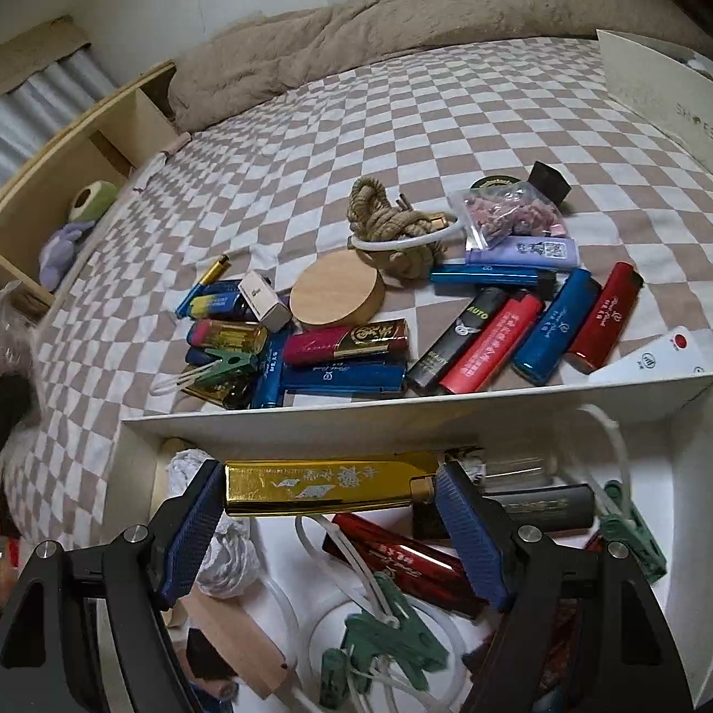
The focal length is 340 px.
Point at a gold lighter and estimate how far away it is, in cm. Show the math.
Location: (324, 487)
Endpoints: (330, 460), (331, 512)
Size in pixels = √((331 - 330)² + (512 - 460)²) = 52 px
Real size ≈ 1.9 cm
Distance = focal length × real size / size in pixels = 340 × 1.9 / 52 = 12.4 cm
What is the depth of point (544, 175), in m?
0.169
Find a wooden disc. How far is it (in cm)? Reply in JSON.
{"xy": [336, 293], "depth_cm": 22.1}
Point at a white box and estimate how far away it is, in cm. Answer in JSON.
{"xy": [439, 403], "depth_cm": 11.1}
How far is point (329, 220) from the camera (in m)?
0.294
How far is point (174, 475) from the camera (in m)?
0.166
